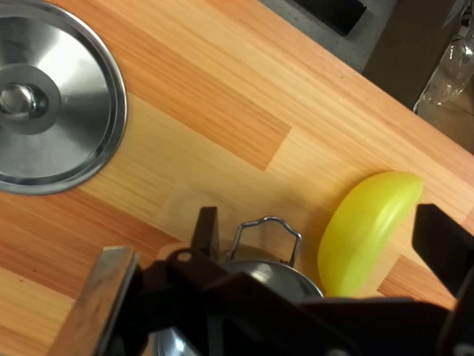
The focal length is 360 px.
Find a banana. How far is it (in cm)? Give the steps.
Pixel: (364, 232)
Edge pixels: (336, 211), (386, 245)
Apparent size = √((386 - 336)² + (245 - 211)²) = 60 px
Physical size ≈ 3.4 cm
Distance = focal length × physical size / apparent size = 360 × 3.4 / 60 = 20.4 cm
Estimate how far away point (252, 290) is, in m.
0.090
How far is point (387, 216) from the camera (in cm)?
20.5
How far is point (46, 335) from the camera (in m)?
0.214
